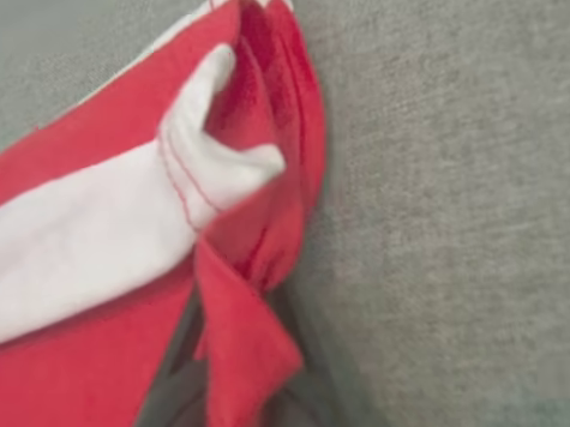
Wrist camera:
Estimate depth: pixel <251, 31>. (in cm) Roughly is fine. Write numbers in words.
=> Thirteen centimetres.
Please compute the straight-line distance between pixel <251, 31> and pixel <415, 209>. (in cm) Roughly is fine. Write numbers in words.
=> Six centimetres.
Tell me the distance from the viewpoint to pixel <528, 296>. (in cm) Roughly is fine. Write numbers in words.
=> Nine centimetres.
For pixel <493, 230> and pixel <412, 40>, which is farther from the camera?
=> Pixel <412, 40>.
Pixel <450, 378> is it farther from camera than pixel <64, 222>? (Y/N)
=> N.
Let me know the depth of pixel <415, 209>. (in cm) Roughly is fine. Write numbers in words.
=> Eleven centimetres.
